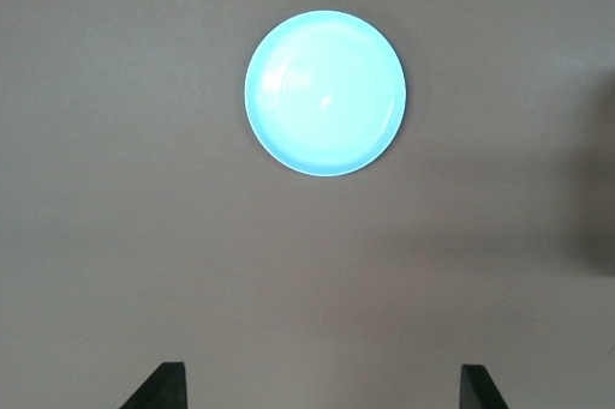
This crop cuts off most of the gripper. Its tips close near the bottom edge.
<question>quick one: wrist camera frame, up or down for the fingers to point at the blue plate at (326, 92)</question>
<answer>up</answer>
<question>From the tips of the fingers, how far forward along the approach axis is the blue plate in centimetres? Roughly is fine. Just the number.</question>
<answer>40</answer>
